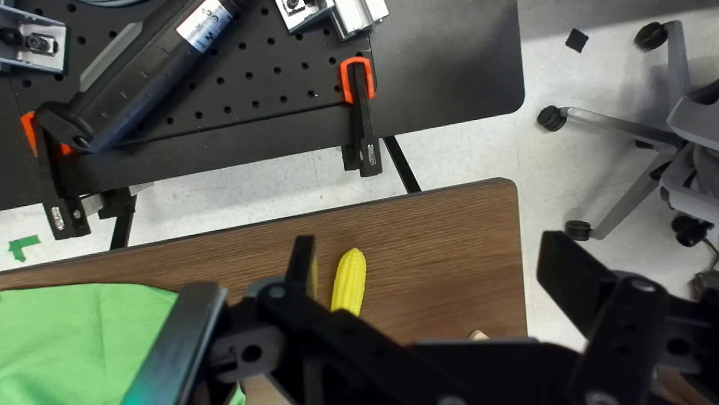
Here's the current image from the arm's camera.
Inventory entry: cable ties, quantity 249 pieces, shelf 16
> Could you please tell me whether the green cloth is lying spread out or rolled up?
Spread out
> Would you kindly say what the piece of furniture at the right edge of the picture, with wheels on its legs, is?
A swivel chair
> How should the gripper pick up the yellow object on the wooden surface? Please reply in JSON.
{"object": "yellow corn", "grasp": "close the fingers across its narrow width, near the middle", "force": "gentle", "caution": "lift straight up before moving sideways"}
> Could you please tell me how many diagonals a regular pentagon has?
A regular pentagon has five diagonals.
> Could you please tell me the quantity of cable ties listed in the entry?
249 pieces
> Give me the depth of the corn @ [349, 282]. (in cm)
46.4
